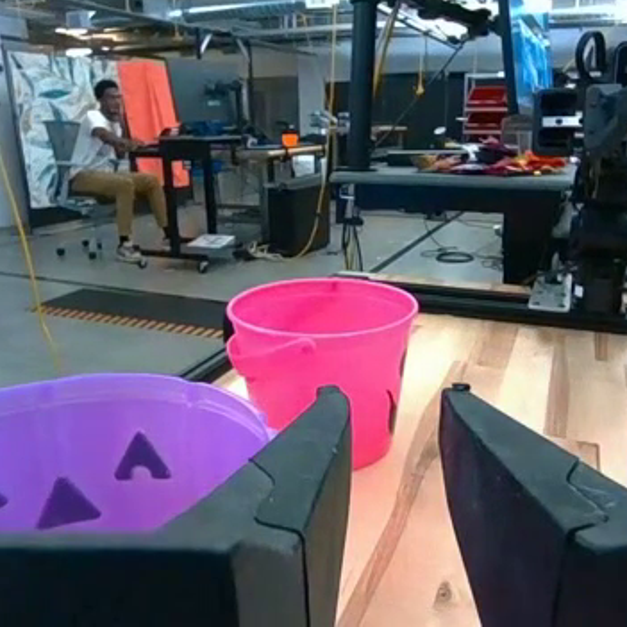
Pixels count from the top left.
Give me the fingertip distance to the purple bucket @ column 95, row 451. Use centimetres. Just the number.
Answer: 21.6
